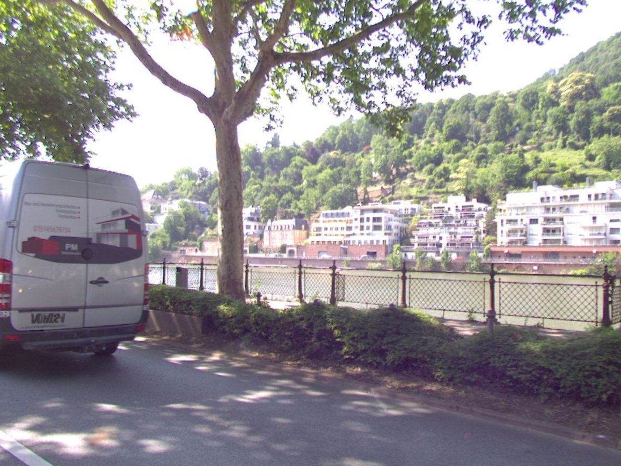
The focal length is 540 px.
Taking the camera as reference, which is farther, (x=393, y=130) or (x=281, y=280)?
(x=393, y=130)

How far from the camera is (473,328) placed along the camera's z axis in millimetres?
11157

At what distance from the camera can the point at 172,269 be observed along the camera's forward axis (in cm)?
690

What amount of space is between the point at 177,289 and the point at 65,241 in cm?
164

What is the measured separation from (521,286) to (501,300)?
565mm

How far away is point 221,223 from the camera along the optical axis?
12276 millimetres

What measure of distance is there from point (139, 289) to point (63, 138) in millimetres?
22807

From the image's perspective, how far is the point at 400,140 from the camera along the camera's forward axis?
62.3 feet

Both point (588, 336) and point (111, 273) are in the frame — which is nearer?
point (111, 273)

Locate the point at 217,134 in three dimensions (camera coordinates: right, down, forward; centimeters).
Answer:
(-211, -218, 1225)

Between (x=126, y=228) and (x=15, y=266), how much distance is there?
4.06 ft

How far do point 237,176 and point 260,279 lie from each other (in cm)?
596

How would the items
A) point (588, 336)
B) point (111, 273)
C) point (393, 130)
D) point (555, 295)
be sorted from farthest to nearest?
1. point (393, 130)
2. point (555, 295)
3. point (588, 336)
4. point (111, 273)

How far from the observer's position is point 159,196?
22.5 ft

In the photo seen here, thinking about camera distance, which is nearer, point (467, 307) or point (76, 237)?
point (76, 237)

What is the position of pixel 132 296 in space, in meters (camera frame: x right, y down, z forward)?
(-2.12, 0.74, 6.42)

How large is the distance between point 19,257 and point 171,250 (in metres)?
1.74

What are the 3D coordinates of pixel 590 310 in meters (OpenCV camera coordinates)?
(5.43, 1.45, 10.23)

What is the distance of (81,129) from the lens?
2683 centimetres

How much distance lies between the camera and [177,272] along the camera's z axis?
23.2 ft

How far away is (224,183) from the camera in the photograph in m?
12.3

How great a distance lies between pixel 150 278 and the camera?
6614 millimetres

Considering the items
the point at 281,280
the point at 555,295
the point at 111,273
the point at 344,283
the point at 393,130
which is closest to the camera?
the point at 111,273
